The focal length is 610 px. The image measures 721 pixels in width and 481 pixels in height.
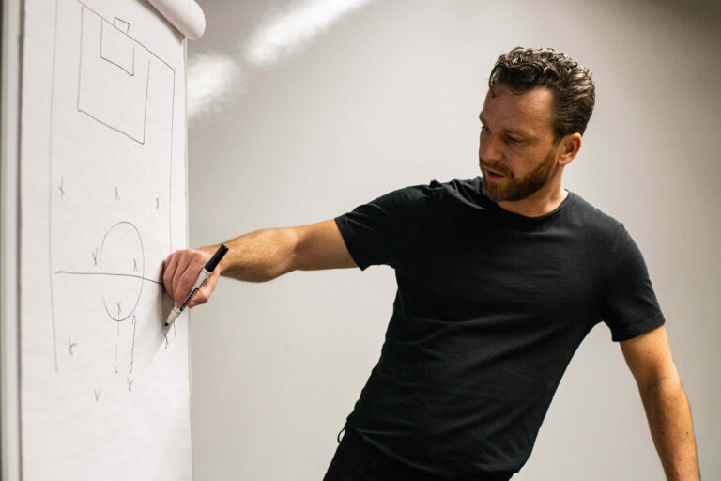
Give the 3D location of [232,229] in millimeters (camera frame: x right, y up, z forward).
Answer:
(-370, 31, 1771)

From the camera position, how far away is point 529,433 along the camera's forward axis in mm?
1168

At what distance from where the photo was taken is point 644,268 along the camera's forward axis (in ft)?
3.99

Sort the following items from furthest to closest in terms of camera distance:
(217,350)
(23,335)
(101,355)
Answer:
(217,350), (101,355), (23,335)

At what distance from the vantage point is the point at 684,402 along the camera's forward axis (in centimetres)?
119

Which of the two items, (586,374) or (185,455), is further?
(586,374)

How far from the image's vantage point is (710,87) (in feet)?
7.28

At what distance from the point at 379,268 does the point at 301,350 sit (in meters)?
0.34

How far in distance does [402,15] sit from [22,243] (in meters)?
1.63

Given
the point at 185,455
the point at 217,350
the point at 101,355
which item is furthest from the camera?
the point at 217,350

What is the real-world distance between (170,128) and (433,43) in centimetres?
129

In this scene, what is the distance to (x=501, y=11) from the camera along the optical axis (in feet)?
6.68

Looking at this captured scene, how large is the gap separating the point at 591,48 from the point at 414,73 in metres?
0.65

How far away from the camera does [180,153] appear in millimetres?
911

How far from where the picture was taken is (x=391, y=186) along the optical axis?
1900mm

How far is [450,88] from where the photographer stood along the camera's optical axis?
1972mm

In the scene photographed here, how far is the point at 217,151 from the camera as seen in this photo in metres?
1.77

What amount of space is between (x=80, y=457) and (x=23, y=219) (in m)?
0.25

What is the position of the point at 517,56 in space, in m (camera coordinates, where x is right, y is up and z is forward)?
(0.31, 0.36, 1.19)

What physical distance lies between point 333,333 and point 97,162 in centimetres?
123

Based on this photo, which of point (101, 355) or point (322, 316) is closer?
point (101, 355)

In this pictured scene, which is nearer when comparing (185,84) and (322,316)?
(185,84)

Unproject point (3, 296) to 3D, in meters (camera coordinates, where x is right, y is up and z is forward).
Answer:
(-0.31, -0.05, 0.53)
